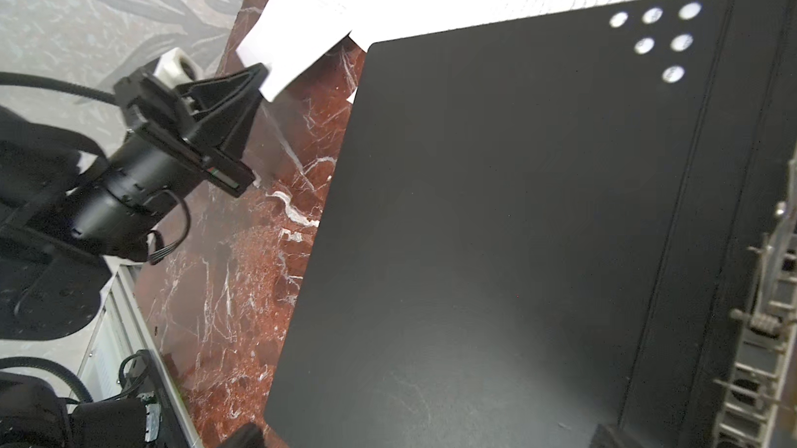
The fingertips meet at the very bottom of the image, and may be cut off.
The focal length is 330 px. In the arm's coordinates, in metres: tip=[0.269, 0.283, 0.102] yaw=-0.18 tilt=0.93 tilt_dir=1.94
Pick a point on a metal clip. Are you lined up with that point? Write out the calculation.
Metal clip: at (771, 318)
Spot straight below the gripper: (521, 402)
Offset right in the picture ≈ 0.095 m
Offset up in the picture ≈ 0.031 m
Picture right, in the arm's axes = (cos(yaw), sin(yaw)) = (cos(-0.18), sin(-0.18)) = (0.984, -0.179)
Picture up, in the arm's axes = (-sin(yaw), cos(yaw)) = (0.179, 0.984)
Move = offset right × picture right + offset up × picture up = 0.095 × (0.984, -0.179) + 0.031 × (0.179, 0.984) = (0.099, 0.013) m
Goal = tip + move = (0.269, 0.283) + (0.099, 0.013) = (0.368, 0.296) m
Distance to move = √(0.099² + 0.013²) = 0.100 m
Lined up (within 0.02 m)? 0.100 ≥ 0.02, so no
